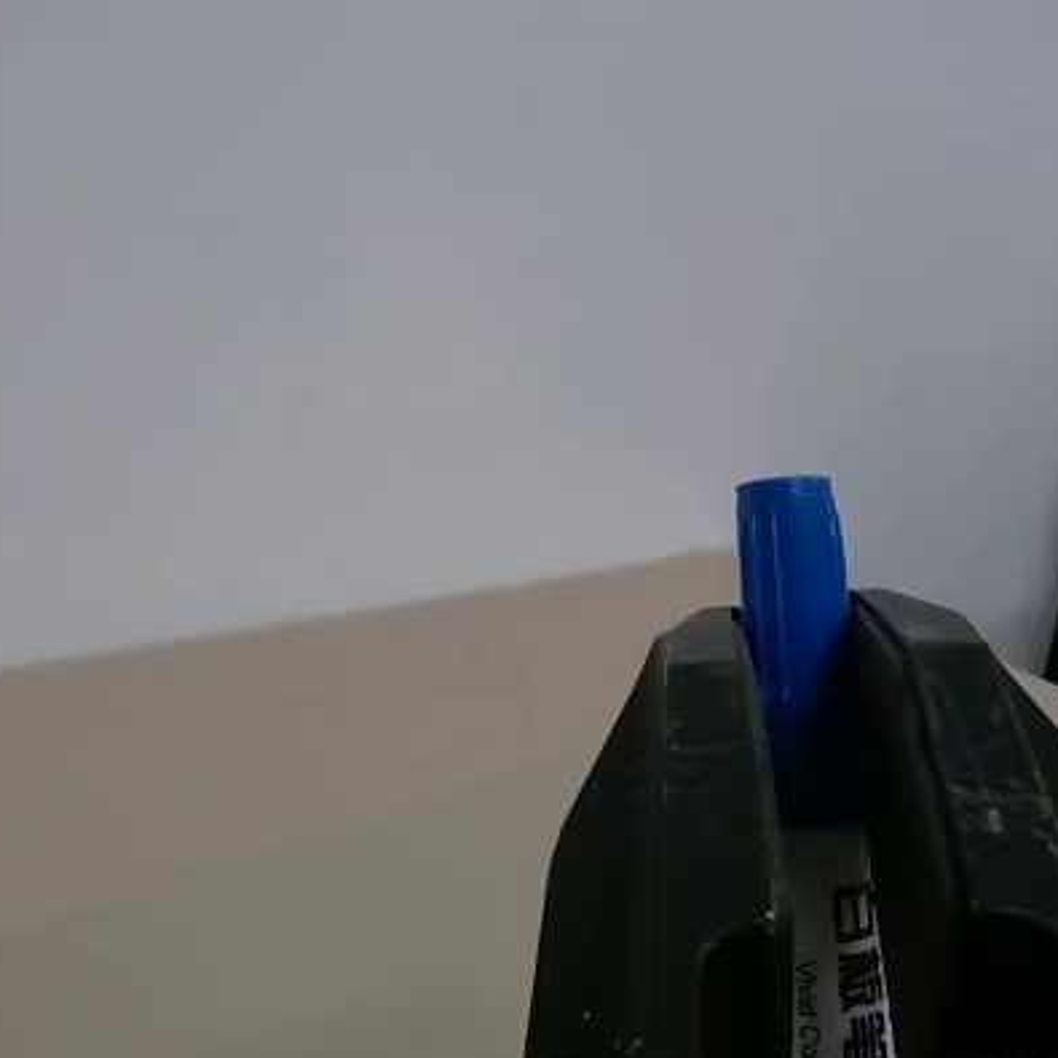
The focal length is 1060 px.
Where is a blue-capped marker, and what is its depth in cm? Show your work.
Pixel: (786, 515)
Edge pixels: (788, 477), (806, 819)
Apparent size = √((806 − 788)² + (819 − 477)²) = 342 px
Physical size ≈ 3.1 cm
Depth = focal length × physical size ÷ apparent size = 1060 × 3.1 ÷ 342 = 9.6 cm
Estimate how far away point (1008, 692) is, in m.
0.08
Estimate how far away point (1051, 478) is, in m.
1.12
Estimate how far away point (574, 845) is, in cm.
6.9
